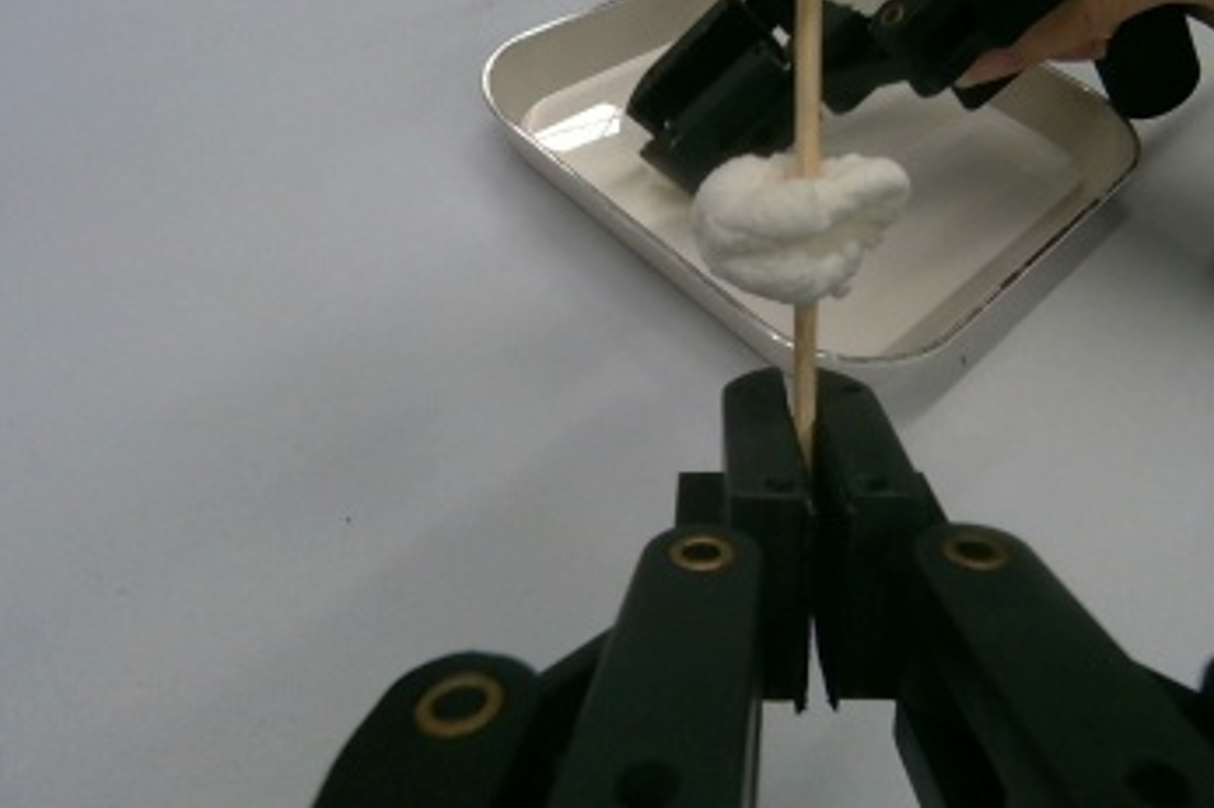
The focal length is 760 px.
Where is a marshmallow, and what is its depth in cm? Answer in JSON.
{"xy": [788, 229], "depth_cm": 6.8}
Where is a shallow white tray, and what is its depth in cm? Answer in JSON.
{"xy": [1016, 166], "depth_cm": 23.4}
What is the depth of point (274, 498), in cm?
14.9
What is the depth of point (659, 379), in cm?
17.5
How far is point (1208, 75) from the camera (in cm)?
28.2
